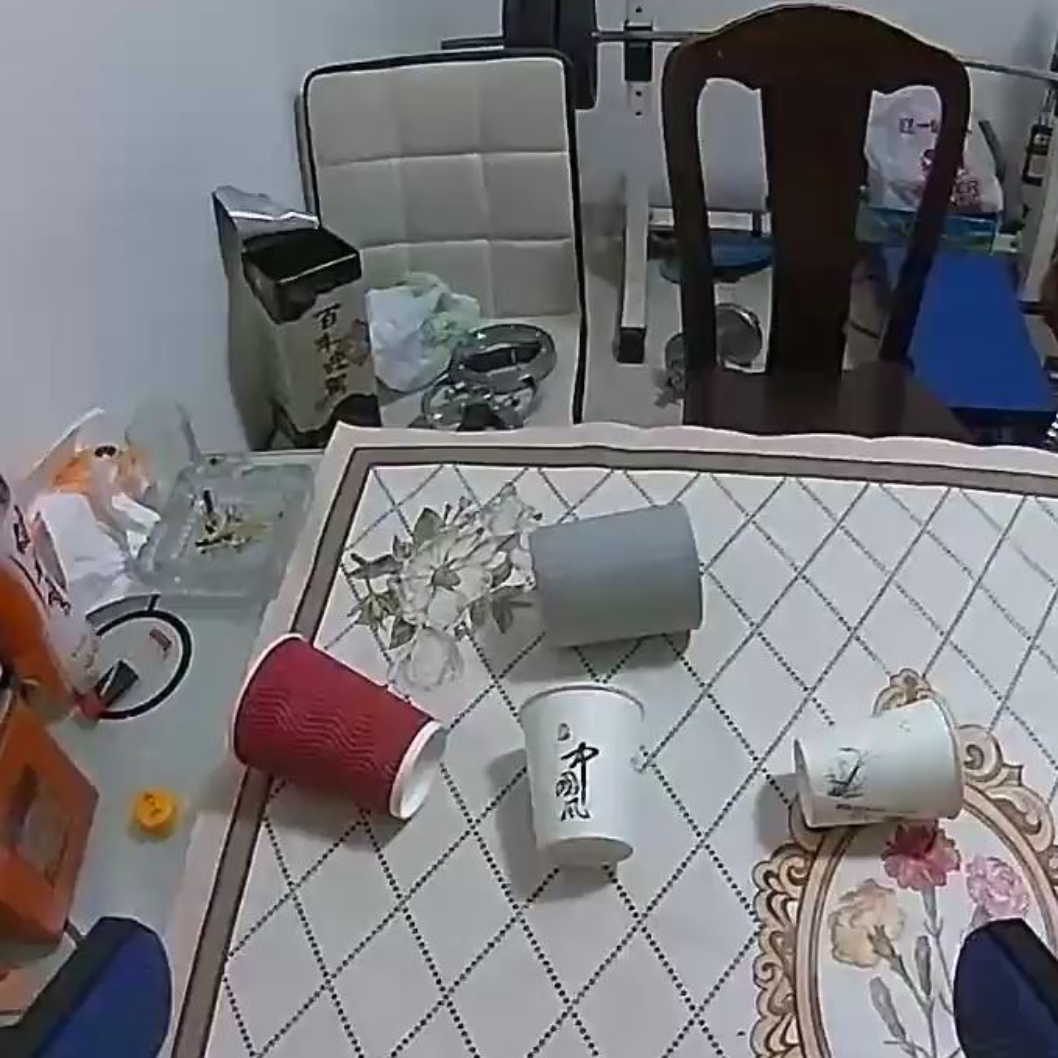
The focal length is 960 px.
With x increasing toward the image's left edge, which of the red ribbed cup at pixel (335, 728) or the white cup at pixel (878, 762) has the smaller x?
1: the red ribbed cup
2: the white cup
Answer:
2
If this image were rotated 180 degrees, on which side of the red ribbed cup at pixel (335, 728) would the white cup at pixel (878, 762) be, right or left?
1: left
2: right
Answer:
1
